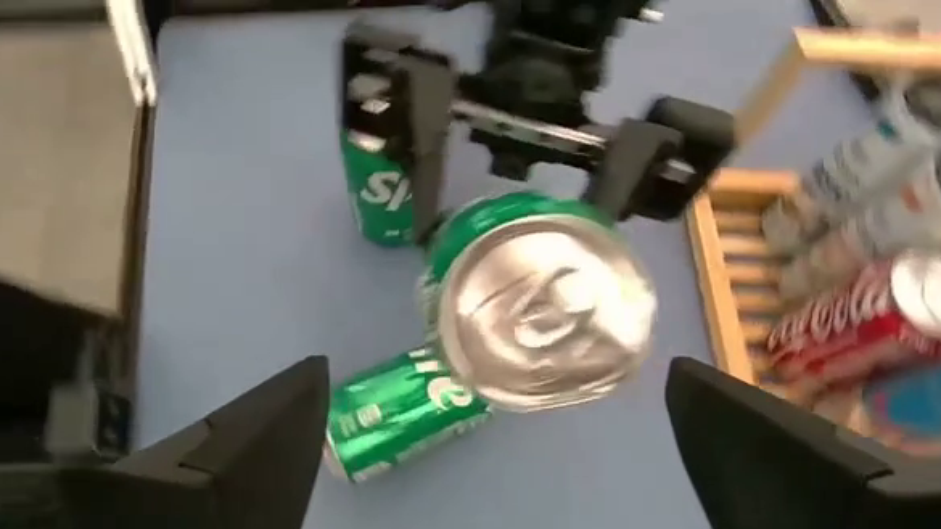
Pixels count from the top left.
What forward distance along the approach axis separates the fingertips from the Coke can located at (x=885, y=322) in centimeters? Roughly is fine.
19 centimetres
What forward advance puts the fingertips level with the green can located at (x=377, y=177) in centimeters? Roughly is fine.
25 centimetres
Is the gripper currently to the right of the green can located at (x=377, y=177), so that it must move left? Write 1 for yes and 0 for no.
1
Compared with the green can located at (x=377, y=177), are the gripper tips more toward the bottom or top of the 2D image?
bottom
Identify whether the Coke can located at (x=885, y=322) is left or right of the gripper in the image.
right
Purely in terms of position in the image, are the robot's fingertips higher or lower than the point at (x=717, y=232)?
lower
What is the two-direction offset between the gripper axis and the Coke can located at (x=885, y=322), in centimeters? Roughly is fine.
25 centimetres to the right, 7 centimetres down
